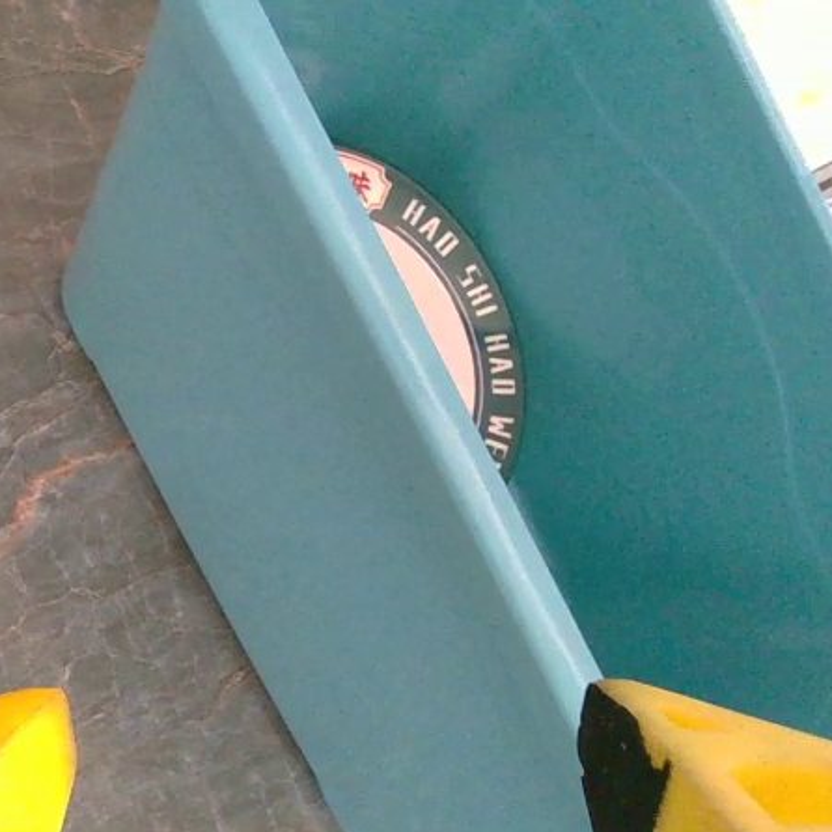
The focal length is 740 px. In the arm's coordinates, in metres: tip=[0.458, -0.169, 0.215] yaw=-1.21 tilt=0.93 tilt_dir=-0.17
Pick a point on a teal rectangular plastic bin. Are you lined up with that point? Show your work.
Teal rectangular plastic bin: pixel (707, 512)
Where the gripper would land if it went straight down: (6, 700)
Error right in the image ≈ 0.267 m
Error up in the image ≈ 0.079 m
Image right, in the arm's axes = (cos(yaw), sin(yaw)) = (cos(-1.21), sin(-1.21)) = (0.353, -0.936)
Image up, in the arm's axes = (-sin(yaw), cos(yaw)) = (0.936, 0.353)
Move = error right × image right + error up × image up = 0.267 × (0.353, -0.936) + 0.079 × (0.936, 0.353) = (0.168, -0.222) m
Goal = tip + move = (0.458, -0.169) + (0.168, -0.222) = (0.626, -0.391) m
Length of the move = √(0.168² + (-0.222)²) = 0.278 m
Lined up (within 0.02 m)? 0.278 ≥ 0.02, so no
